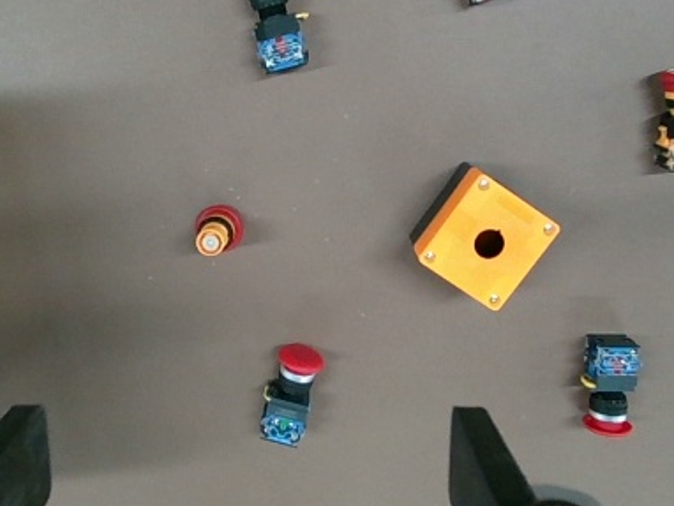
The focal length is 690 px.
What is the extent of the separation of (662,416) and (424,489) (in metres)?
0.21

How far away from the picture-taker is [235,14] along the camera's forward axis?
0.51 m

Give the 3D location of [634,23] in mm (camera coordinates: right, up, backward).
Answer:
(225, 174, -512)

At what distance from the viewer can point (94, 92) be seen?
1.707 ft

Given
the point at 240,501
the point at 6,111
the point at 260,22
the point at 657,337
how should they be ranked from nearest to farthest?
the point at 260,22, the point at 6,111, the point at 657,337, the point at 240,501

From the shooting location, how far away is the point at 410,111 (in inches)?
20.79

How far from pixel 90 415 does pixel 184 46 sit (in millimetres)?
327

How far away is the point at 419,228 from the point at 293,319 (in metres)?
0.13

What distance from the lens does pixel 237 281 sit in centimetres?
56.5

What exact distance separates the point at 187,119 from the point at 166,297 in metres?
0.15

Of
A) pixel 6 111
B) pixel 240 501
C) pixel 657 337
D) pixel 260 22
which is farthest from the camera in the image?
pixel 240 501

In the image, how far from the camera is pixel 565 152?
21.23 inches

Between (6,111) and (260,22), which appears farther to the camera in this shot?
(6,111)

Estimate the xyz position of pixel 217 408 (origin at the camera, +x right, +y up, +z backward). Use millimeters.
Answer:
(-103, -133, -597)

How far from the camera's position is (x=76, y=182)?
540mm

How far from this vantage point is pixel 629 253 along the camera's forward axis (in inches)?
22.17

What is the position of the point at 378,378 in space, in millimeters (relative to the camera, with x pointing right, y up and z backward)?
(34, -105, -591)

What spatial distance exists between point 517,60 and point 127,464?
47.4cm

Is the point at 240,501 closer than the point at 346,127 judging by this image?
No

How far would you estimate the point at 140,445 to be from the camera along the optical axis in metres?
0.61

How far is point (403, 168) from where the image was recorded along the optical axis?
54.1cm

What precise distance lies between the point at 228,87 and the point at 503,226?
23.2 cm

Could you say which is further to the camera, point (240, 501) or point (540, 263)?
point (240, 501)
